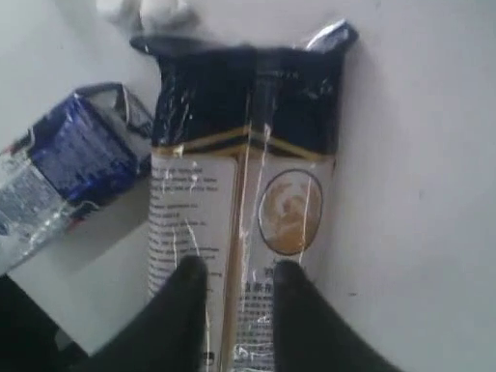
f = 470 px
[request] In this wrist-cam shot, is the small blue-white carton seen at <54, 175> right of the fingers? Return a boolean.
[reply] false
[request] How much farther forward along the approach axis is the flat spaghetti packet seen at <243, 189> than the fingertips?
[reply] 9.1 cm
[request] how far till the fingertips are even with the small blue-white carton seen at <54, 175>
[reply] 8.5 cm
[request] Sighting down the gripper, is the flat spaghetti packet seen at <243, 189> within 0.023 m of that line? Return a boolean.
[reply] true
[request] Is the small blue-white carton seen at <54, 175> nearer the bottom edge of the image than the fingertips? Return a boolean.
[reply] false
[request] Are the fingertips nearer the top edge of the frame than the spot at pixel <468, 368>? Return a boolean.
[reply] true
